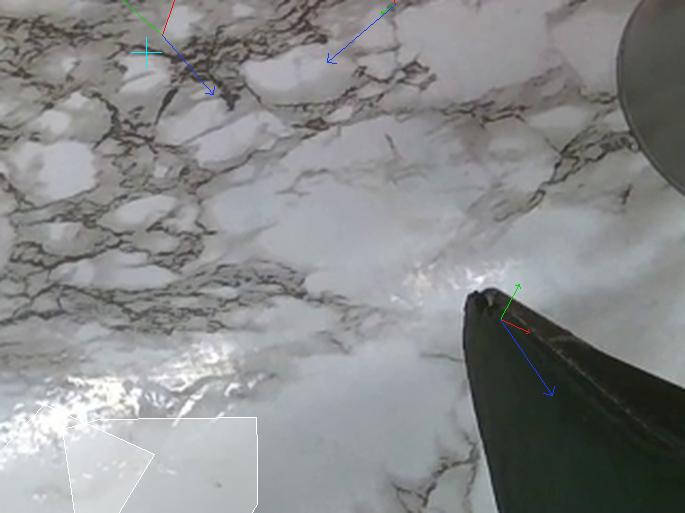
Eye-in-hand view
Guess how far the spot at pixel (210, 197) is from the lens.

289 mm

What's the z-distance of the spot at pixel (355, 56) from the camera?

306 mm

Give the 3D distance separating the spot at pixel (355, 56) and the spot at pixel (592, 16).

92 mm

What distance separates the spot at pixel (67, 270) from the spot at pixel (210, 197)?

55 mm

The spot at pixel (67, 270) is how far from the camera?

279 mm

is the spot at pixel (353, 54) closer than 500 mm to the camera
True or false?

true

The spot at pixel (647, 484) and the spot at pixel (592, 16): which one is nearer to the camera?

the spot at pixel (647, 484)

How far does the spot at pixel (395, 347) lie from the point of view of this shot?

287 mm

